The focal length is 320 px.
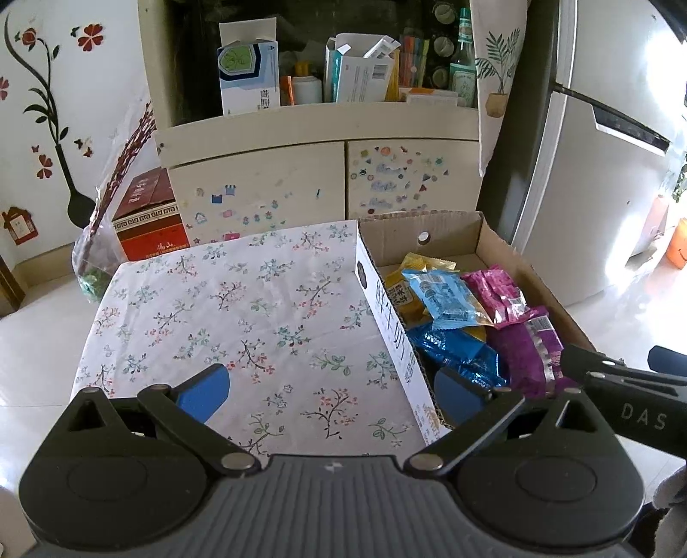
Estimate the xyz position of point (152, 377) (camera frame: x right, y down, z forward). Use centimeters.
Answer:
(-20.9, 9.6, 31.8)

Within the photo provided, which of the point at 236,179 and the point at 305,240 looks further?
the point at 305,240

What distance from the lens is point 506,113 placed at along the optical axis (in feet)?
1.60

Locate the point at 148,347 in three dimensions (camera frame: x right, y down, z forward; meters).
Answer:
(-0.232, 0.066, 0.349)

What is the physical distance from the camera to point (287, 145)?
0.42 meters

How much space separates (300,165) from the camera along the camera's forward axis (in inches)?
17.53

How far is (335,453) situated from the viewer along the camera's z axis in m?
0.26

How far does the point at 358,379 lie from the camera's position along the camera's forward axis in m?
0.32

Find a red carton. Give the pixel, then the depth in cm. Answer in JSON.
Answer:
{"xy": [150, 219], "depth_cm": 61.2}

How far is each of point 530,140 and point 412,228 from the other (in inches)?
13.15

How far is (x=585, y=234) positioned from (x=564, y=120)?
308 millimetres

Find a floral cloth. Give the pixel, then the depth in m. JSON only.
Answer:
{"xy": [241, 309], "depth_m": 0.390}

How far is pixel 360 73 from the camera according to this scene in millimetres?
359

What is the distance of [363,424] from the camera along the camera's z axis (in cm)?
28.1

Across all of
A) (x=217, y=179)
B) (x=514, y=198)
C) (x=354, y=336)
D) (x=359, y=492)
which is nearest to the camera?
(x=359, y=492)

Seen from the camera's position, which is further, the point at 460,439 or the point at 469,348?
the point at 469,348

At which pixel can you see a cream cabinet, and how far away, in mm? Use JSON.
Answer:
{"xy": [301, 172], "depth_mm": 454}

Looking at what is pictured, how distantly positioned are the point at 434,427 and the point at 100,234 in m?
0.95

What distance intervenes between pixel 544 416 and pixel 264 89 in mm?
465

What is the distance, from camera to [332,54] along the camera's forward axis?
34.6 cm
